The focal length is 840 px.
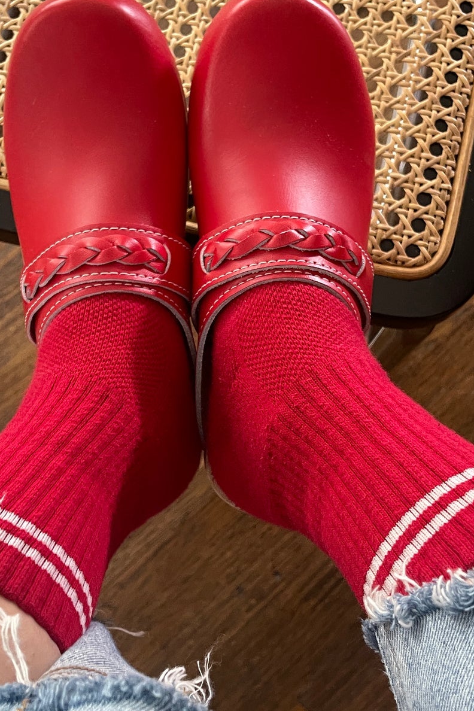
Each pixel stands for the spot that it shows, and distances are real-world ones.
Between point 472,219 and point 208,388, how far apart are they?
240 mm

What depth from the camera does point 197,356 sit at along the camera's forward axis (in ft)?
2.12

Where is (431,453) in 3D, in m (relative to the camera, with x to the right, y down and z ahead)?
(0.11, 0.06, 0.48)

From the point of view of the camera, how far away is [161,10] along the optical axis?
58cm

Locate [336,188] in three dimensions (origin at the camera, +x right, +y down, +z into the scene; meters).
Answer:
(0.07, -0.12, 0.61)

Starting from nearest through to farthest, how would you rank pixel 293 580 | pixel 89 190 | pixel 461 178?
pixel 461 178, pixel 89 190, pixel 293 580

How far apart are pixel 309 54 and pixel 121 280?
0.21 m

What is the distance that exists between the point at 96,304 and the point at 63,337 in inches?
1.3

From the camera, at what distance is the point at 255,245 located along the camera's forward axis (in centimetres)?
62

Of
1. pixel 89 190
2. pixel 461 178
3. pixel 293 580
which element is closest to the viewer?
pixel 461 178

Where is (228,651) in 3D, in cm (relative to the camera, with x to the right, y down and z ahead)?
(-1, 29, 82)

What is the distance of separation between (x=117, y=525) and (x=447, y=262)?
278 mm

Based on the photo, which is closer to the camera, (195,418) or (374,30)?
(374,30)

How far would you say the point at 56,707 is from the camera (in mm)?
335

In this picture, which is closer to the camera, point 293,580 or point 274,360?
point 274,360

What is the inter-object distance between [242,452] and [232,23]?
297mm

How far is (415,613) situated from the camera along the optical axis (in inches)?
15.4

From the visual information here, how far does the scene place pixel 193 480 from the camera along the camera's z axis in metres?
0.86

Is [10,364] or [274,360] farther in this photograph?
[10,364]

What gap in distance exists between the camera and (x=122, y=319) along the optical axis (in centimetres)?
61

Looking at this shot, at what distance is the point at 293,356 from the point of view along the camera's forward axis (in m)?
0.59

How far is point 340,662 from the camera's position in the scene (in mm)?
819

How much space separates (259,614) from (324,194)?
1.42 feet
